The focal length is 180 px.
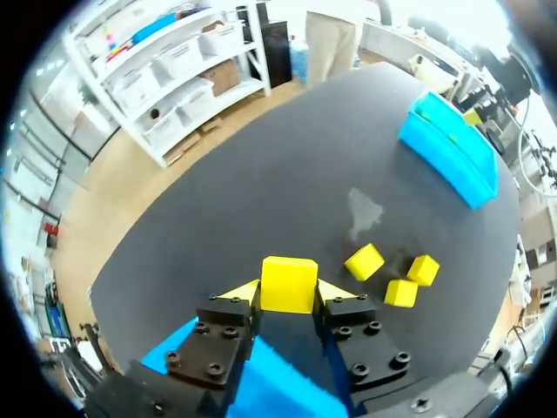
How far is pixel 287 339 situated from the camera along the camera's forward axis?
0.189 metres

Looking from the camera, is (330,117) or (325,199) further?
(330,117)

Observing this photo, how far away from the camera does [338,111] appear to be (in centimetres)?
31.4

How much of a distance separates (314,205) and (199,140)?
1.372m

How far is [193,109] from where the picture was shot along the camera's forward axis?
104.5 cm

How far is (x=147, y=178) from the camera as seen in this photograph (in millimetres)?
1189

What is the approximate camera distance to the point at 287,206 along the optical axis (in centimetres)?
25.0

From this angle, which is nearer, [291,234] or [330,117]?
[291,234]

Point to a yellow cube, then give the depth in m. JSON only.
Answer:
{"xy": [289, 284], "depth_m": 0.103}

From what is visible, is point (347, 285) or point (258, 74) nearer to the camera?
point (347, 285)

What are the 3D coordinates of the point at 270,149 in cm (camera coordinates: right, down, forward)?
(-2.7, -10.4, 28.7)

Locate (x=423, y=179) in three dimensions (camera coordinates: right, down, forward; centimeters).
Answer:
(23.9, -5.8, 25.2)

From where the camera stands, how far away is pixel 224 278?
22.0cm

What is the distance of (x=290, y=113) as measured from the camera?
0.316 m

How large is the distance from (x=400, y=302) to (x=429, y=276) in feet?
0.178

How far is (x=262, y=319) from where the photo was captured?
7.86 inches

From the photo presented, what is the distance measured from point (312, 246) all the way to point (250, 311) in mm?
163

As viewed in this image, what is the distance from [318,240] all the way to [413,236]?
146mm
